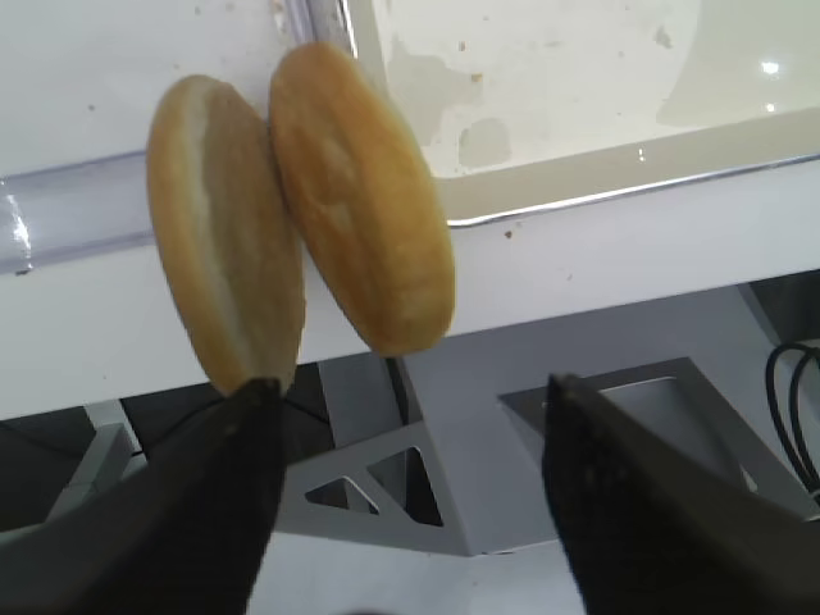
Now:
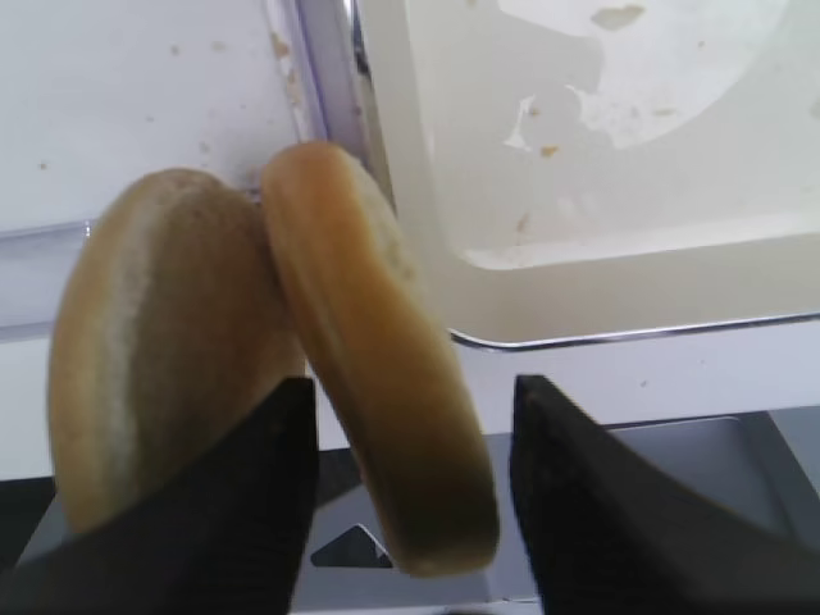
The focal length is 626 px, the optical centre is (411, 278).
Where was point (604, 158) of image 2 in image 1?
[515, 81]
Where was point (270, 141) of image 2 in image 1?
[268, 81]
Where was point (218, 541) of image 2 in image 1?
on the gripper
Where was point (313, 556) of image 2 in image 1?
[306, 494]
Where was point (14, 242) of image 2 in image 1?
[64, 177]
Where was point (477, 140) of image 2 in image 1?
[422, 71]
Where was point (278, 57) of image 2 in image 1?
[273, 13]
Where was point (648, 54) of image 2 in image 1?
[536, 0]
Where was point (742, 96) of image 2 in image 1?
[605, 29]
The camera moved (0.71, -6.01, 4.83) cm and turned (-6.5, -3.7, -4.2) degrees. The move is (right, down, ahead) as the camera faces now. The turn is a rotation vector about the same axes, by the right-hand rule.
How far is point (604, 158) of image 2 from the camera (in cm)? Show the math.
In image 1: (515, 81)
Lens distortion: small
Corrected for the turn = (515, 81) rotated by (6.5, 3.7, 4.2) degrees = (580, 7)
Disparity in y = 7 - 158 = -151 px
Pixels from centre = 7 - 278 = -271 px
Depth = (focal length * move down - pixels from centre * move ahead) / disparity = (626 * (-6.01) - (-271) * 4.83) / (-151) = (-3762.26 - (-1308.93)) / (-151) = -2453.33 / (-151) = 16.2 cm
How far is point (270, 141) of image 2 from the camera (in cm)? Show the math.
In image 1: (268, 81)
Lens distortion: small
Corrected for the turn = (268, 81) rotated by (6.5, 3.7, 4.2) degrees = (322, -6)
Disparity in y = -6 - 141 = -147 px
Pixels from centre = -6 - 278 = -284 px
Depth = (focal length * move down - pixels from centre * move ahead) / disparity = (626 * (-6.01) - (-284) * 4.83) / (-147) = (-3762.26 - (-1371.72)) / (-147) = -2390.54 / (-147) = 16.3 cm
